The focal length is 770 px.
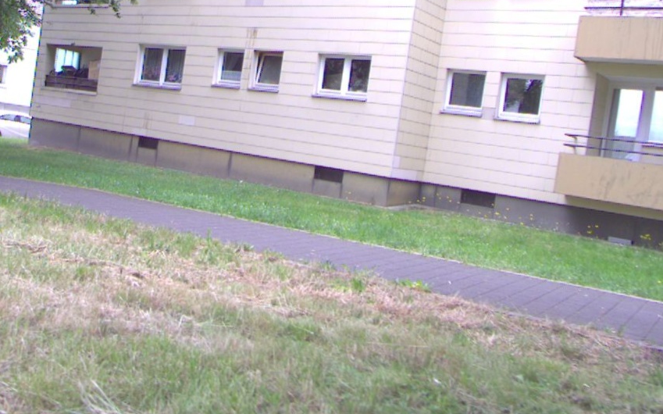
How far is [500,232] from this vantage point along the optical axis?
15.0 metres

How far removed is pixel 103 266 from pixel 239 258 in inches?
76.4

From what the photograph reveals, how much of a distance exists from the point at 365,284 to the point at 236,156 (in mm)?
12719

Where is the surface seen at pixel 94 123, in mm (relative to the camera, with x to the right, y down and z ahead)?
(-7235, -2408, 22643)

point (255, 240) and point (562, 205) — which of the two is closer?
point (255, 240)

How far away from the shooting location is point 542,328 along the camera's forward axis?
6.97m

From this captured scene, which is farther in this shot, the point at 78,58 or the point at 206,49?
the point at 78,58

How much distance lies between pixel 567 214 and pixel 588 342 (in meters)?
10.6

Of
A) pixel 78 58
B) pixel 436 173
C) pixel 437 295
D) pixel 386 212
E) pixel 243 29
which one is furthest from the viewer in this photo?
pixel 78 58

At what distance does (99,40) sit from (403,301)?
59.6 feet

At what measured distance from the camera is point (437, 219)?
15695 mm

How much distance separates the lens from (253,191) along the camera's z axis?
1664 centimetres

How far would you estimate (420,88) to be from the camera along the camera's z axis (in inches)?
701

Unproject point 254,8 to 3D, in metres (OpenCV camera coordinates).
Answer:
(-1.96, -4.88, 19.40)

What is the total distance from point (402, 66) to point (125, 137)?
9.00m

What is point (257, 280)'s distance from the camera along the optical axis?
23.5 ft

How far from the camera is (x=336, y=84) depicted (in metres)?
18.9

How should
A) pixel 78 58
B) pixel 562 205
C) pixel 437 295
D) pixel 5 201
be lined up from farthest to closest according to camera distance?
1. pixel 78 58
2. pixel 562 205
3. pixel 5 201
4. pixel 437 295

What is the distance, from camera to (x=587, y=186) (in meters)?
15.9

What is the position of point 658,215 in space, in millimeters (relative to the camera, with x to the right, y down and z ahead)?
(6153, 117, 16003)

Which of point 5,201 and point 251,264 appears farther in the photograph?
point 5,201

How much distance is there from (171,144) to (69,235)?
1363 cm

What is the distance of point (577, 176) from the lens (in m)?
16.0
